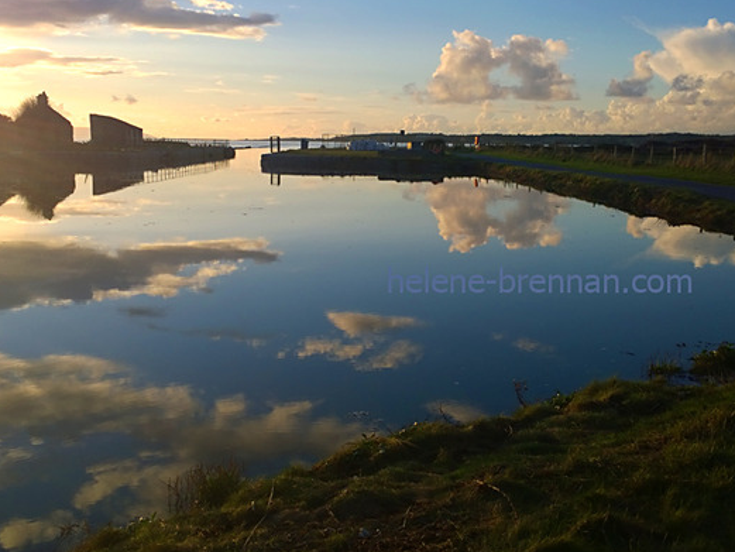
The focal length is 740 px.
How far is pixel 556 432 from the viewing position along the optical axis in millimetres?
7356

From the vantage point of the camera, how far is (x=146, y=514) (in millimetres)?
6691

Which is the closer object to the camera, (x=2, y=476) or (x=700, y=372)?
(x=2, y=476)

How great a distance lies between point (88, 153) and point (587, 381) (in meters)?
74.4

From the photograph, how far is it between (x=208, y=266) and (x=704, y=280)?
1167cm

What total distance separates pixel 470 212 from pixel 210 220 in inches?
431

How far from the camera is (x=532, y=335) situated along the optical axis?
12.4 metres

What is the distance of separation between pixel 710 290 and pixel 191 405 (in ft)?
37.5

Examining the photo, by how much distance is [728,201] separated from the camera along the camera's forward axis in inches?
1048

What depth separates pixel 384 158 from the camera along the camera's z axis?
67.4 metres

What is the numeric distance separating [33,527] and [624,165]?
47.5 meters

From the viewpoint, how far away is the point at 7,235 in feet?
78.0

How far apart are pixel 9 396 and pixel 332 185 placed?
41.9 meters

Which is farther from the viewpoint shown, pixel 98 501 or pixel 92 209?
pixel 92 209

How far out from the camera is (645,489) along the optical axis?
17.9 ft

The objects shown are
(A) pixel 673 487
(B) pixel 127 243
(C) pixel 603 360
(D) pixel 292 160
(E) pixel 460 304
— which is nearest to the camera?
(A) pixel 673 487

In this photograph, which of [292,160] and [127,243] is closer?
[127,243]

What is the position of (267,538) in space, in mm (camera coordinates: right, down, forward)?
(-714, 1865, 5305)

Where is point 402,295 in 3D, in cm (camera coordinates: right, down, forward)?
(73, 41, 1547)

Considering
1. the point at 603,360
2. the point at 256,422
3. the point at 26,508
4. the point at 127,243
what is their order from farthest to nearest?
the point at 127,243 > the point at 603,360 > the point at 256,422 > the point at 26,508

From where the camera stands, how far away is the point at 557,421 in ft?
25.4

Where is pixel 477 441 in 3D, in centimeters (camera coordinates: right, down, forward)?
(109, 164, 748)

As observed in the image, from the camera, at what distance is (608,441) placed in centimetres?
690
